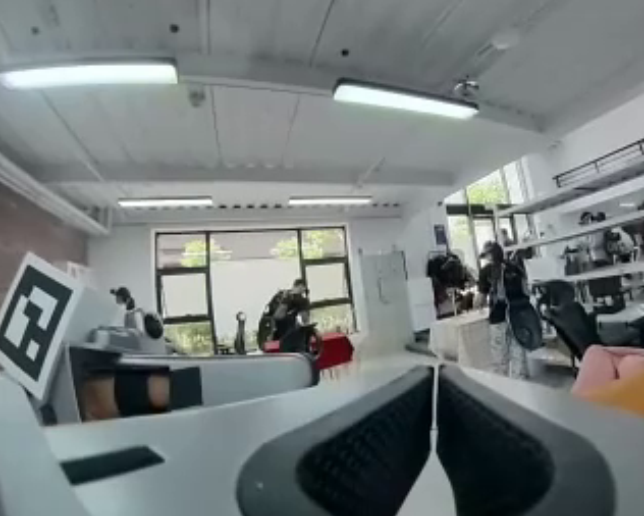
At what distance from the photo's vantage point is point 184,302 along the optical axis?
5857 mm

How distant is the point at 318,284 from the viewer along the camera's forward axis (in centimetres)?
598.4

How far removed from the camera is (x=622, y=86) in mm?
1625

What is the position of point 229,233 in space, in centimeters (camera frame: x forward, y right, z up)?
(598.7, -172.1, 42.8)

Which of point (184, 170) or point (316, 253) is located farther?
point (316, 253)

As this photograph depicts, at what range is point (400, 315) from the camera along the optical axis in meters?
5.718

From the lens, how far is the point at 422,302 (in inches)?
226.98

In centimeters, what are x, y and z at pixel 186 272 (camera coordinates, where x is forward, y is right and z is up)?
(588.9, -247.5, -28.2)

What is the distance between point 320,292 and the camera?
5972 millimetres

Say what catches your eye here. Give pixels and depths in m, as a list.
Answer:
- pillow (638, 396): 0.516 m

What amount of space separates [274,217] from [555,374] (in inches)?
203.13

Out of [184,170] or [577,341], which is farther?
[184,170]

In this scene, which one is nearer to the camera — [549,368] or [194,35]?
[194,35]

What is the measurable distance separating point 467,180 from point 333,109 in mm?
2602

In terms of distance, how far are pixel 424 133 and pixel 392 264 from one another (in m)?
3.018

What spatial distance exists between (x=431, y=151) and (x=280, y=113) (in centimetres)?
204.3

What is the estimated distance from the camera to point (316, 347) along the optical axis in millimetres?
1643

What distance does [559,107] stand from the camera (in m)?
2.393
